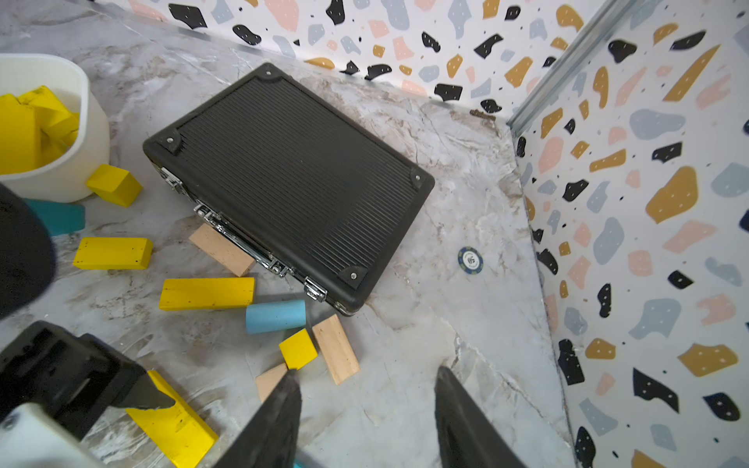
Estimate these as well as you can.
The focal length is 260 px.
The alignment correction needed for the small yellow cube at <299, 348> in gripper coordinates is 7.3 centimeters left and 13.1 centimeters down.
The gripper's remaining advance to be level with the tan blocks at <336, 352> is 13.2 centimeters.
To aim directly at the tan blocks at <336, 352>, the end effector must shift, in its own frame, down.
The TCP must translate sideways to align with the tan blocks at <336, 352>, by 3.5 centimeters left.
